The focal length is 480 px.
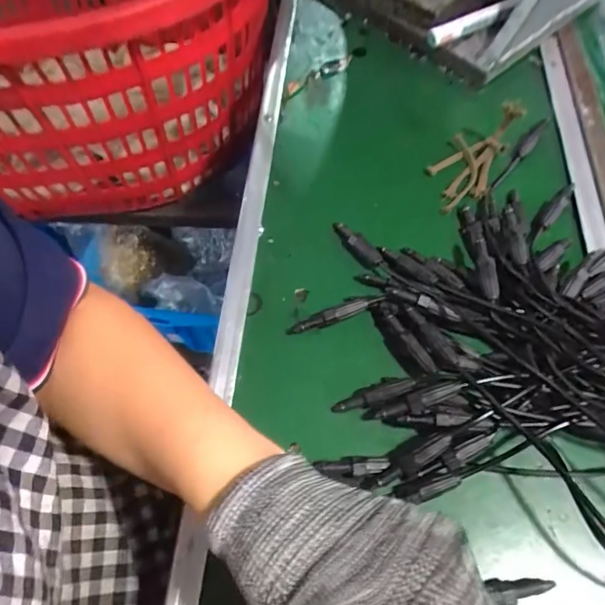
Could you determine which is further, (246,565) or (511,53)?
(511,53)

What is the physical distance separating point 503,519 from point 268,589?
17.7 centimetres

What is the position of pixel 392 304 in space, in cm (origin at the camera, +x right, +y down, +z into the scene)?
(6.3, 0.1, 33.6)

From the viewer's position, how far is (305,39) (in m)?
0.496

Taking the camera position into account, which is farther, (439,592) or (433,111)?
(433,111)

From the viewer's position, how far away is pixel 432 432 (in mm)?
286

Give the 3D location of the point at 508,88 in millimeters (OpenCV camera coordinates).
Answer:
(206, -214, 480)

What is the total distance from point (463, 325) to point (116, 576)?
0.279 meters

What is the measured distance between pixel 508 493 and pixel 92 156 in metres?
0.532

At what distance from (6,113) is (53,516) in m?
0.401

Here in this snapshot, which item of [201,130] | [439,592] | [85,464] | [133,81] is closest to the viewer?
[439,592]

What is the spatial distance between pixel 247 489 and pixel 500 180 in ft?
1.084

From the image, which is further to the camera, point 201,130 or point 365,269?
point 201,130

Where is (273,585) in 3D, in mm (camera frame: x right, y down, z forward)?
(-10, 95, 162)

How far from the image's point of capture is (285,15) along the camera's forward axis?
0.530 meters

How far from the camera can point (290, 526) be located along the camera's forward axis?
0.174 meters

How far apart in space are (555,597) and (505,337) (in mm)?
147

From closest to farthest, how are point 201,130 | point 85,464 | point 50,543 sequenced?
point 50,543
point 85,464
point 201,130

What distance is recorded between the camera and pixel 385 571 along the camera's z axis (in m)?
0.154

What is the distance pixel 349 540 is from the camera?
163 mm

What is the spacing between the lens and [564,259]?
34.9 centimetres

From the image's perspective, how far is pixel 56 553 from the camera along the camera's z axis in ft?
0.764

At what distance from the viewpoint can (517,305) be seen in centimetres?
32.3
